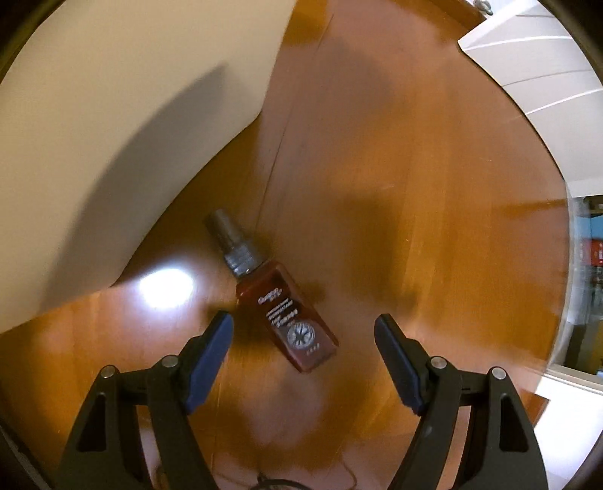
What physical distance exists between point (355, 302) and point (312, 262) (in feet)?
0.157

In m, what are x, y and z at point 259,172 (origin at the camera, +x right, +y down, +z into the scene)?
(-0.029, -0.057, 0.155)

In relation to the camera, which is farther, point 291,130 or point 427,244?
point 427,244

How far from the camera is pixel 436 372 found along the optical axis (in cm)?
6.5

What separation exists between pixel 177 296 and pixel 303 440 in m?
0.172

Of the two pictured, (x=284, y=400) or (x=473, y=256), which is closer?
(x=284, y=400)

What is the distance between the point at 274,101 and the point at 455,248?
0.221m

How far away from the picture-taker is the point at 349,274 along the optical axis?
0.173m

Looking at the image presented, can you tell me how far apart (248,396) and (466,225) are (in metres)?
0.272

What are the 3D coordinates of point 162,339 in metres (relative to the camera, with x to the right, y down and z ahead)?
(-0.099, 0.062, 0.137)

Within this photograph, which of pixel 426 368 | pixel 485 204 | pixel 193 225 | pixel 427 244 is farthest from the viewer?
pixel 485 204

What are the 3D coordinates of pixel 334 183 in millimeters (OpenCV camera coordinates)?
(26, -53, 168)

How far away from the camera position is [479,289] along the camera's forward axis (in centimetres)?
21.7

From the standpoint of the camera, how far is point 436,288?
0.196 metres

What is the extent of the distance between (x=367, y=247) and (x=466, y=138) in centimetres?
22.0

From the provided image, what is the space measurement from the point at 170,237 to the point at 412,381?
15.8 cm

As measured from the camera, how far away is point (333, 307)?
0.170 meters

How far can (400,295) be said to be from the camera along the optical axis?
0.185 metres

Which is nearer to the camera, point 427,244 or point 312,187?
point 312,187

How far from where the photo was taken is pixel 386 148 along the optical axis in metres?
0.180

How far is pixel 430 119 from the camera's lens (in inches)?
7.72

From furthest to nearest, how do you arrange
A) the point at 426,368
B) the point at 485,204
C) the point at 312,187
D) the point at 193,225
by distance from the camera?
the point at 485,204, the point at 312,187, the point at 193,225, the point at 426,368

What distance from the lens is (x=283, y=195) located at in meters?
0.159
